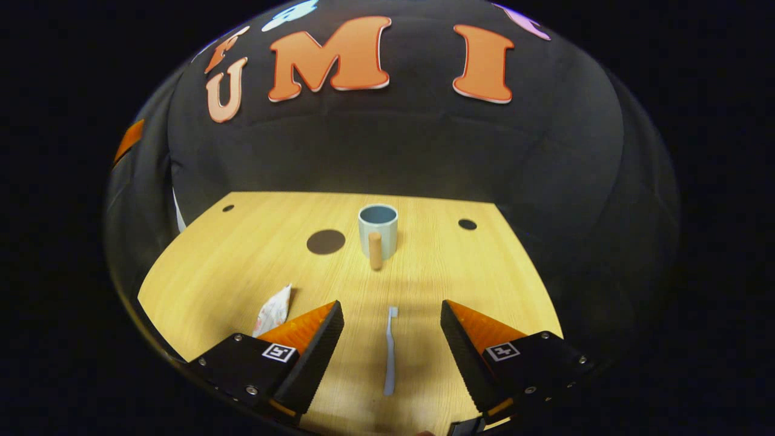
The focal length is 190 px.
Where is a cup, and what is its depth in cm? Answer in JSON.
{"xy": [378, 215], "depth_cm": 38.3}
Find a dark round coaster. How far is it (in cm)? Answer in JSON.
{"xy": [327, 241], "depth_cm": 40.7}
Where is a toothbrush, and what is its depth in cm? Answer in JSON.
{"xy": [394, 309], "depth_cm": 27.3}
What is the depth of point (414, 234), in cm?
44.2
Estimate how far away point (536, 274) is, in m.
0.319
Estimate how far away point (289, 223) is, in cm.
46.0
